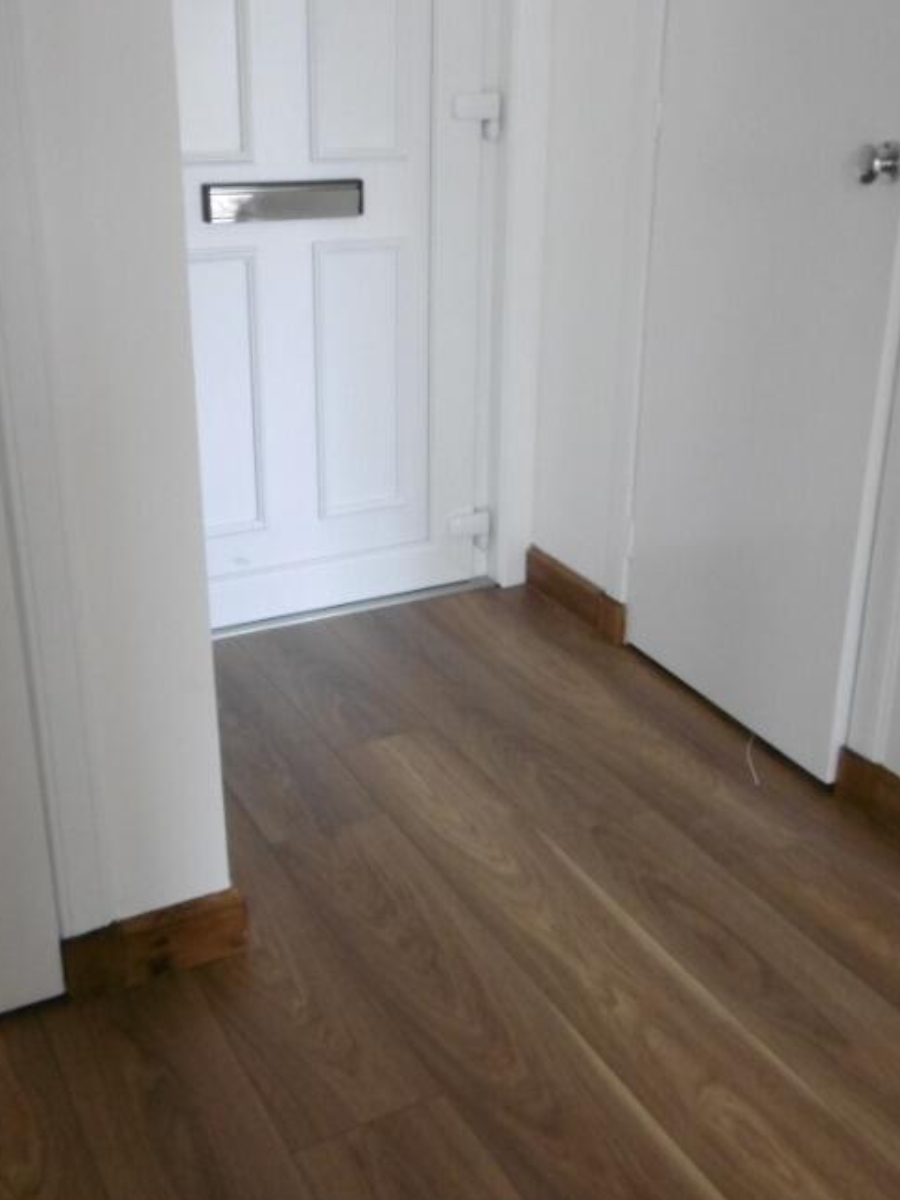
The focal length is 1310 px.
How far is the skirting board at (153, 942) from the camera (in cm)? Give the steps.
Endpoints: (62, 974), (248, 919)
Physical size ≈ 25.1 cm
Apparent size = √((248 - 62)² + (974 - 919)²) = 194 px
Distance from the camera = focal length · physical size / apparent size = 1310 · 25.1 / 194 = 169.5 cm
